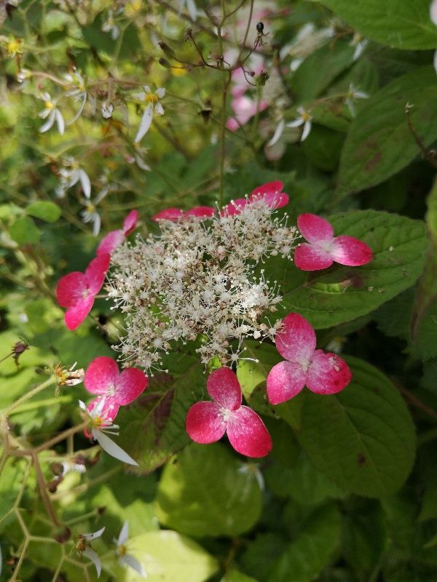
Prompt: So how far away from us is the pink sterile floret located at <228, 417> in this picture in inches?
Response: 7.8

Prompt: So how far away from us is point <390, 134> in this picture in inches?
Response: 9.9

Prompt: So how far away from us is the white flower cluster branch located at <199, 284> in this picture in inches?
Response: 8.1

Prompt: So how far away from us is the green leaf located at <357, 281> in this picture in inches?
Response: 8.1

